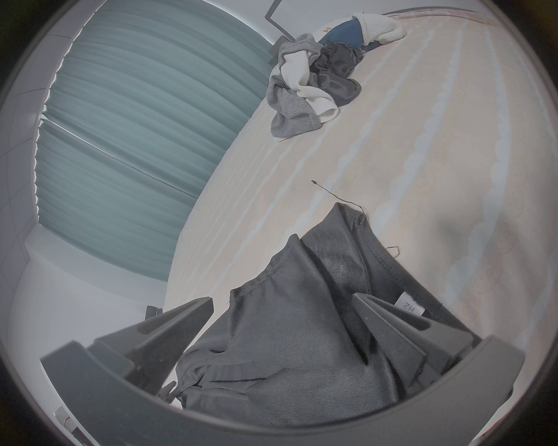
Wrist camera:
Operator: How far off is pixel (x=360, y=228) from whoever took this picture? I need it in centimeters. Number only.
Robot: 12.1
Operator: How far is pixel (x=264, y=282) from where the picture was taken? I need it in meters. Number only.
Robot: 0.172
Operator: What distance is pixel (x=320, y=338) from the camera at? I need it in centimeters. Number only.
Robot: 9.6
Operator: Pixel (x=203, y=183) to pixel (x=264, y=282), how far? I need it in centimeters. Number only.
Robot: 156.7
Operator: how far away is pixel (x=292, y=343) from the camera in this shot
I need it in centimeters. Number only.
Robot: 10.9
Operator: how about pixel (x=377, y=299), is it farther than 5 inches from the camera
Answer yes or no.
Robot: No.
